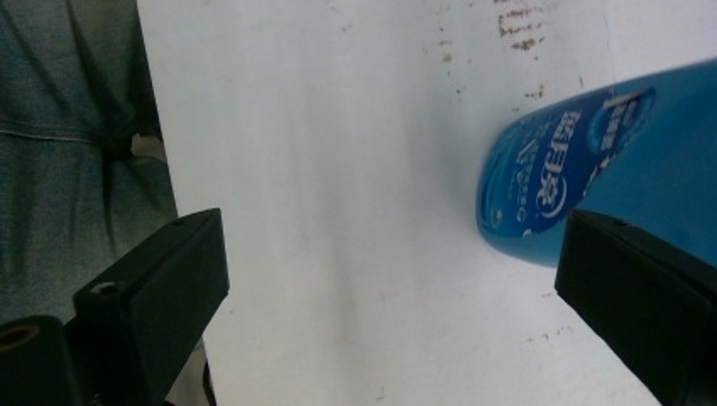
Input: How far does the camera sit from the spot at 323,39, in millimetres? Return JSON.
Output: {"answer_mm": 229}
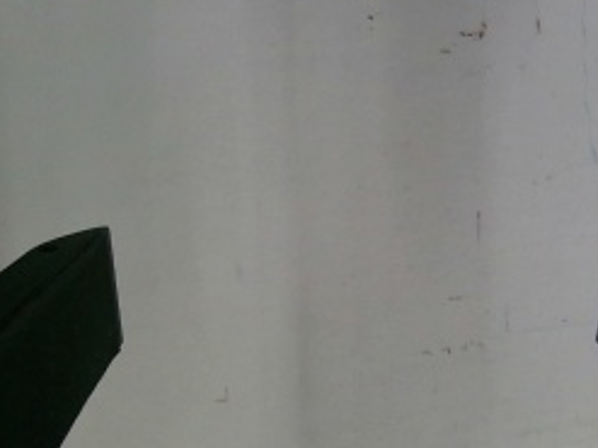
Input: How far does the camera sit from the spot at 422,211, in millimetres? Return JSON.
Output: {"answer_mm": 267}
